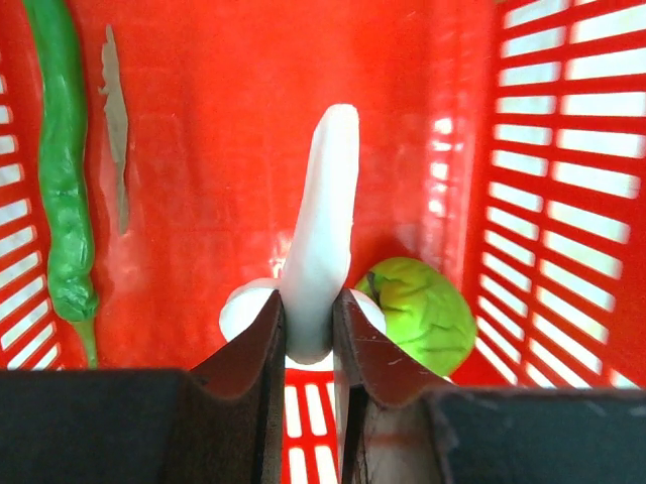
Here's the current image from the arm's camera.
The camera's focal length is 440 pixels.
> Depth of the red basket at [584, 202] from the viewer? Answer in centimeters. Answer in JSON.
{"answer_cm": 18.8}
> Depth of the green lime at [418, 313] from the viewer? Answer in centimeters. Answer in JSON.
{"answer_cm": 23.0}
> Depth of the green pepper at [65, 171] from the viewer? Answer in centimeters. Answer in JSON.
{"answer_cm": 21.7}
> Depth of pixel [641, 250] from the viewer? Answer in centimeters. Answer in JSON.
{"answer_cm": 16.3}
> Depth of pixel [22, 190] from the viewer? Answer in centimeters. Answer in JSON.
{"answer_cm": 21.8}
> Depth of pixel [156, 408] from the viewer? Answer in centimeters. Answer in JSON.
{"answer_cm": 3.2}
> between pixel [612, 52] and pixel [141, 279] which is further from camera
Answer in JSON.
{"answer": "pixel [141, 279]"}
